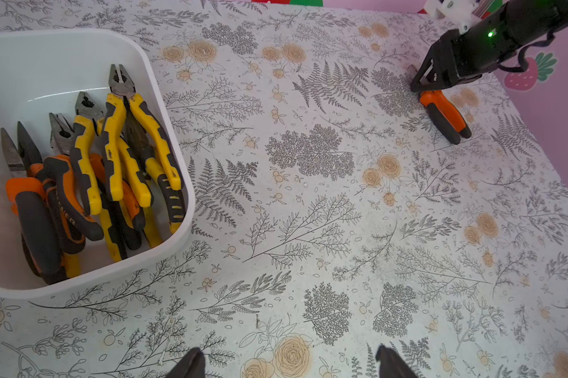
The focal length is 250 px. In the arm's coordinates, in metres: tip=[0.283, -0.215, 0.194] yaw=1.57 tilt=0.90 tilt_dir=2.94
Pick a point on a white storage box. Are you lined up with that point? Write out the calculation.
White storage box: pixel (21, 74)
Where the gripper would land if lowered vertically: (256, 339)
Gap right in the picture ≈ -0.251 m
Gap up in the picture ≈ 0.230 m
Picture right, in the arm's axes = (cos(yaw), sin(yaw)) = (cos(1.57), sin(1.57)) = (0.001, 1.000)
Picture up, in the arm's axes = (-sin(yaw), cos(yaw)) = (-1.000, 0.001)
Move = gap right * picture right + gap up * picture up = -0.251 * (0.001, 1.000) + 0.230 * (-1.000, 0.001) = (-0.230, -0.251) m
New position = tip + move = (0.283, -0.215) + (-0.230, -0.251) = (0.053, -0.466) m
Distance to move = sqrt((-0.230)^2 + (-0.251)^2) = 0.340 m
Lined up (within 0.02 m)? 0.340 >= 0.02, so no
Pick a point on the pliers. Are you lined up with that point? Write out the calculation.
Pliers: pixel (122, 96)
Where the gripper would land if lowered vertically: (256, 339)
Gap right in the picture ≈ -0.160 m
Gap up in the picture ≈ 0.226 m
Picture right, in the arm's axes = (cos(yaw), sin(yaw)) = (cos(1.57), sin(1.57)) = (0.001, 1.000)
Picture up, in the arm's axes = (-sin(yaw), cos(yaw)) = (-1.000, 0.001)
Move = gap right * picture right + gap up * picture up = -0.160 * (0.001, 1.000) + 0.226 * (-1.000, 0.001) = (-0.226, -0.160) m
New position = tip + move = (0.283, -0.215) + (-0.226, -0.160) = (0.057, -0.375) m
Distance to move = sqrt((-0.226)^2 + (-0.160)^2) = 0.277 m
Lined up (within 0.02 m)? 0.277 >= 0.02, so no
